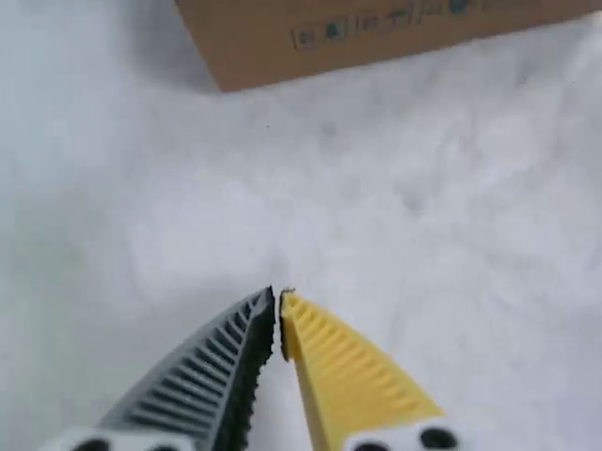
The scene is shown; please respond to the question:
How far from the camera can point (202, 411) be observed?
0.084 meters

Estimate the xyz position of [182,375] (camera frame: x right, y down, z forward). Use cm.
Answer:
(-2.7, 3.3, 9.4)

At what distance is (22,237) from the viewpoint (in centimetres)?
16.2

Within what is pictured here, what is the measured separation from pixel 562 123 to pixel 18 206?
0.212m

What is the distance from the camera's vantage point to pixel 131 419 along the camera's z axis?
0.265 ft

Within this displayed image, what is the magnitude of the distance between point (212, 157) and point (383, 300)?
3.31 inches

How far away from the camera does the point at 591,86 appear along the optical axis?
0.551ft

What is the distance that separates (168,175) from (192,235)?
26mm

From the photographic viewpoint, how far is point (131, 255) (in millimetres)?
160

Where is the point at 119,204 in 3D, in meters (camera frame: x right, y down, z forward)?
(-0.070, -0.008, 0.163)

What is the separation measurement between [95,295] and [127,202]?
3.6 centimetres

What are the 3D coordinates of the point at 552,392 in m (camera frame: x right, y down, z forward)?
(0.082, 0.054, 0.139)

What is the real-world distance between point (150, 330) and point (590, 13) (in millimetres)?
210

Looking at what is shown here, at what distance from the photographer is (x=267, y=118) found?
0.168 m

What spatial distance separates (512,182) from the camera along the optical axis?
6.16 inches

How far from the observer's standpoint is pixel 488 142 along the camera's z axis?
16.1cm

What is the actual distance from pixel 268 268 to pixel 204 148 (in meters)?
0.054

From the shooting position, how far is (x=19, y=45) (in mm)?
185
